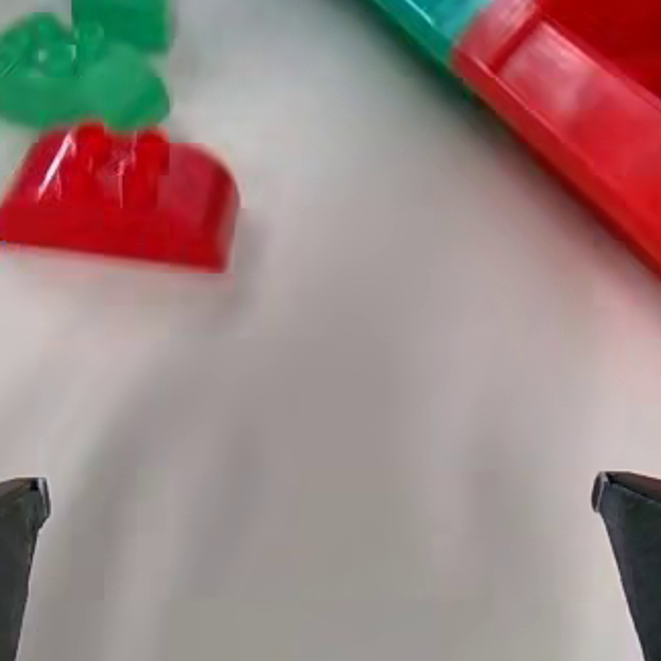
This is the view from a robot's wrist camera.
required jaw opening for the red block (metres):
0.033
object length the red block (metres):
0.058
lens-to-red block distance (metres):
0.204
